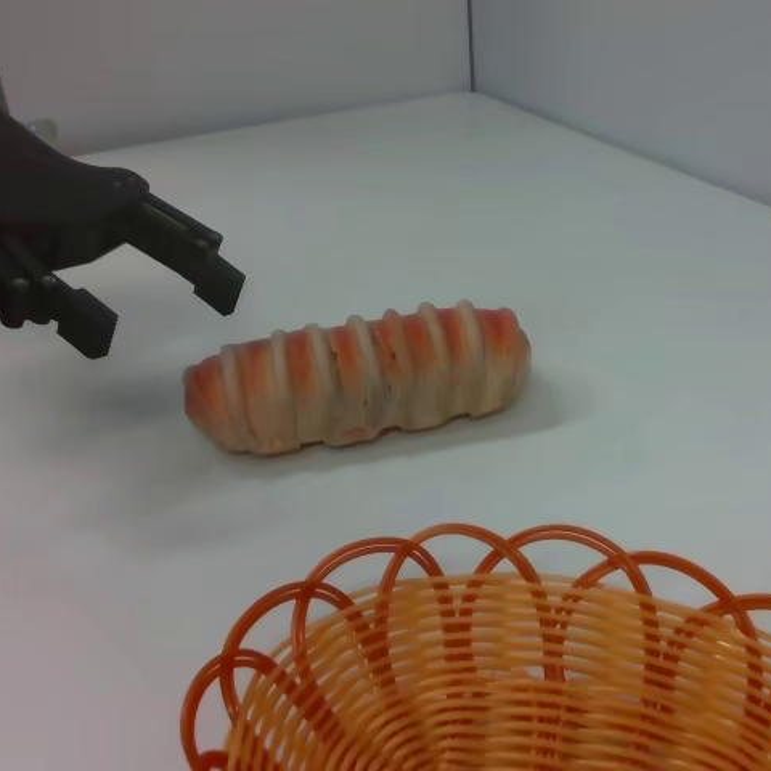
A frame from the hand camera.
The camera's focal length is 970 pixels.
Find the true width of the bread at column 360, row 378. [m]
0.052
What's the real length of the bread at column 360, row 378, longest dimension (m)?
0.145
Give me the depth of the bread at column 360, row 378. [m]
0.391
